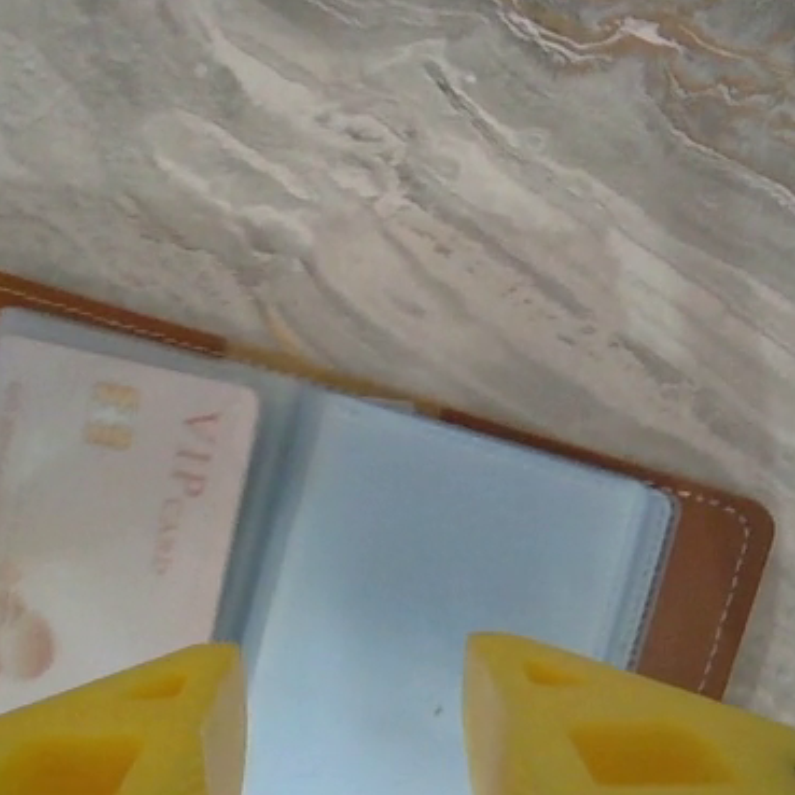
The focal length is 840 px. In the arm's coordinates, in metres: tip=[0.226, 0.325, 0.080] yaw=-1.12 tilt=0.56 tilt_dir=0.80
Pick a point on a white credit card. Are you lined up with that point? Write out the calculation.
White credit card: at (100, 472)
Where the gripper would land: (414, 594)
Error right in the image ≈ -0.059 m
Error up in the image ≈ 0.021 m
Image right, in the arm's axes = (cos(yaw), sin(yaw)) = (cos(-1.12), sin(-1.12)) = (0.436, -0.900)
Image up, in the arm's axes = (-sin(yaw), cos(yaw)) = (0.900, 0.436)
Move = error right × image right + error up × image up = -0.059 × (0.436, -0.900) + 0.021 × (0.900, 0.436) = (-0.007, 0.062) m
Target = tip + move = (0.226, 0.325) + (-0.007, 0.062) = (0.219, 0.387) m
Distance to move = √((-0.007)² + 0.062²) = 0.062 m
Lined up (within 0.02 m)? 0.062 ≥ 0.02, so no
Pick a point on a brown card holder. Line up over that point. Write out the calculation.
Brown card holder: at (722, 537)
Where the gripper would land: (414, 594)
Error right in the image ≈ 0.051 m
Error up in the image ≈ 0.009 m
Image right, in the arm's axes = (cos(yaw), sin(yaw)) = (cos(-1.12), sin(-1.12)) = (0.436, -0.900)
Image up, in the arm's axes = (-sin(yaw), cos(yaw)) = (0.900, 0.436)
Move = error right × image right + error up × image up = 0.051 × (0.436, -0.900) + 0.009 × (0.900, 0.436) = (0.030, -0.042) m
Target = tip + move = (0.226, 0.325) + (0.030, -0.042) = (0.256, 0.283) m
Distance to move = √(0.030² + (-0.042)²) = 0.052 m
Lined up to begin with (within 0.02 m)? 0.052 ≥ 0.02, so no
